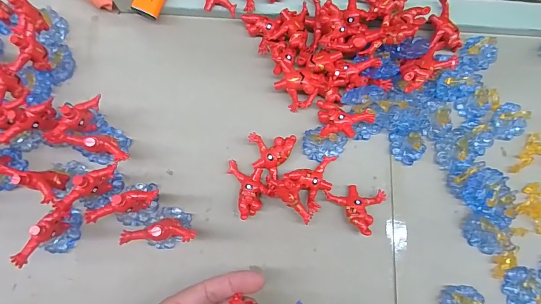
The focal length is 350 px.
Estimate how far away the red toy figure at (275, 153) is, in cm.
29.6
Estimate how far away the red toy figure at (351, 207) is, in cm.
28.7
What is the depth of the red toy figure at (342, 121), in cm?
29.6
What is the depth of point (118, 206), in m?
0.26
